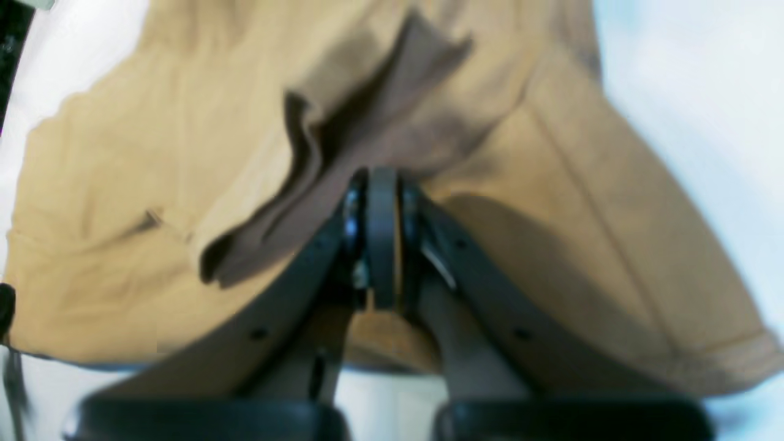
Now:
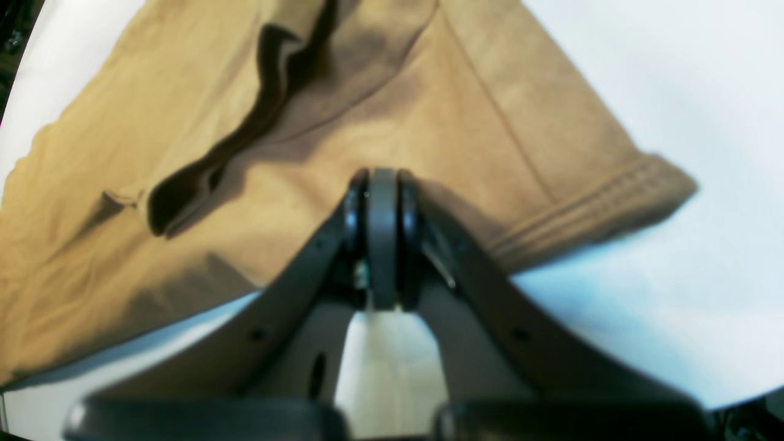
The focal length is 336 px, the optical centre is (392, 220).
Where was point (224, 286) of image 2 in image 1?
out of view
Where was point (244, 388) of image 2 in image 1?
on the gripper
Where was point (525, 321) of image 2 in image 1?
on the gripper
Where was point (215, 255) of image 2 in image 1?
out of view
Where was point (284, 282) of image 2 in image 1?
on the gripper
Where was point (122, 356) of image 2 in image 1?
out of view
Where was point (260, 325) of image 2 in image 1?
on the gripper
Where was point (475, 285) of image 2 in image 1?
on the gripper
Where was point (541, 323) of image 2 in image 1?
on the gripper
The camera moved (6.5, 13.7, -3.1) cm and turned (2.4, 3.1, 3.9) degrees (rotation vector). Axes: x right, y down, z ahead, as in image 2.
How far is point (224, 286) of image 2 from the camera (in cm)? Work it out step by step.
In image 1: out of view, so can't triangulate
Depth ≈ 15.3 cm
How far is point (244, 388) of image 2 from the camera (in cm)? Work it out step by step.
In image 1: it moves with the camera, so can't triangulate
Depth ≈ 4.8 cm
